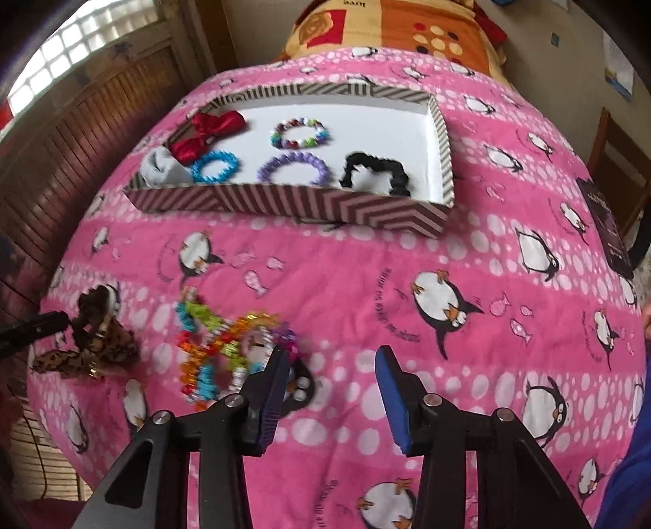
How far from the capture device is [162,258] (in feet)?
0.623

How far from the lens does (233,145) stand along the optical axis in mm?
253

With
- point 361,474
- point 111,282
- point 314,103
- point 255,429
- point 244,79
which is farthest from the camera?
point 244,79

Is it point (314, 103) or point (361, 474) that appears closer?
point (361, 474)

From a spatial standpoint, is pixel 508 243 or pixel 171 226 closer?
pixel 508 243

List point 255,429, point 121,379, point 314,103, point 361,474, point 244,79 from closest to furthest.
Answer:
point 255,429, point 361,474, point 121,379, point 314,103, point 244,79

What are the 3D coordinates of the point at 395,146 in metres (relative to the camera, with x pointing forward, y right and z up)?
(0.224, 0.071, 0.147)

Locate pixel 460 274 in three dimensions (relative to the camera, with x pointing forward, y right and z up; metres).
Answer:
(0.160, 0.094, 0.010)

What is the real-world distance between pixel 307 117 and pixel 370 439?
13.32 inches

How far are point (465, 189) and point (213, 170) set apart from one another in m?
0.260

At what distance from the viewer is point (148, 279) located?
0.182m

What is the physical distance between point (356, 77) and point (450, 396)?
443 millimetres

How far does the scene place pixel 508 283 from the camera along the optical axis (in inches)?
6.03

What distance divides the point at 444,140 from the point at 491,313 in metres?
0.155

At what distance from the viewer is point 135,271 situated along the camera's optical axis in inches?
7.41

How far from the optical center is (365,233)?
0.179m

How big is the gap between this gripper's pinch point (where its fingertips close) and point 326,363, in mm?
16

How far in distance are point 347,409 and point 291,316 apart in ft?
0.219

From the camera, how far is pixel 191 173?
8.99 inches

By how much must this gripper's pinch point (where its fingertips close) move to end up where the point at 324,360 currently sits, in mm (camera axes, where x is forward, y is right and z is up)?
(15, -3, -6)

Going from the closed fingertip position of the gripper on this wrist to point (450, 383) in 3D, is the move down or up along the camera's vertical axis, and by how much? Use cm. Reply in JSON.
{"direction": "down", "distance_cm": 2.0}

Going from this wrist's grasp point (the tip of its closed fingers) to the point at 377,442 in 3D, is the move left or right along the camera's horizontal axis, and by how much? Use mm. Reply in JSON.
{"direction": "right", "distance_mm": 27}

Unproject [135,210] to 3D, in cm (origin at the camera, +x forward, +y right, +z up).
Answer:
(23.1, -23.7, 9.6)

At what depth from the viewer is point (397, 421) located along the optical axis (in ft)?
0.243

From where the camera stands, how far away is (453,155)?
21.8cm

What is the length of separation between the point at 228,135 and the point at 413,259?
282 millimetres
